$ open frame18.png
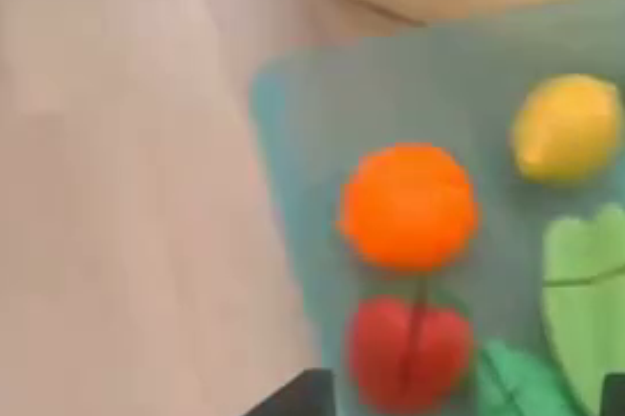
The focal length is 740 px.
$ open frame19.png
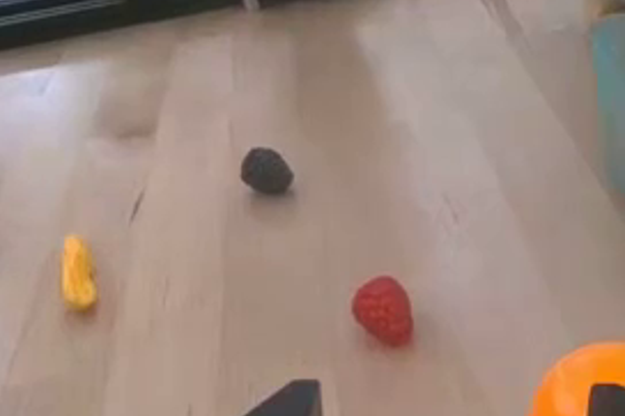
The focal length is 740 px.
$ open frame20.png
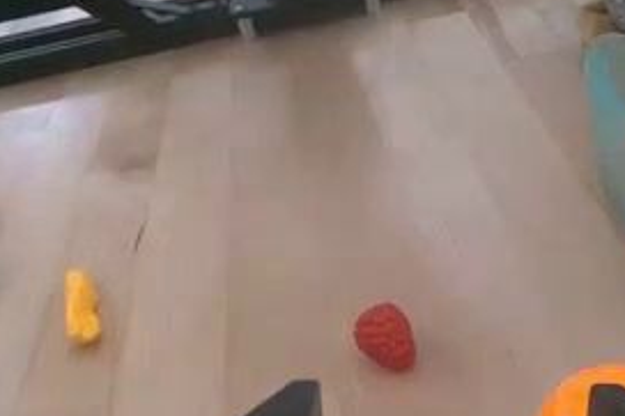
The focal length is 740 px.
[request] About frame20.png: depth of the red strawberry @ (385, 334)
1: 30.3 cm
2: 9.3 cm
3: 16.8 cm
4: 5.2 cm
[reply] 1: 30.3 cm
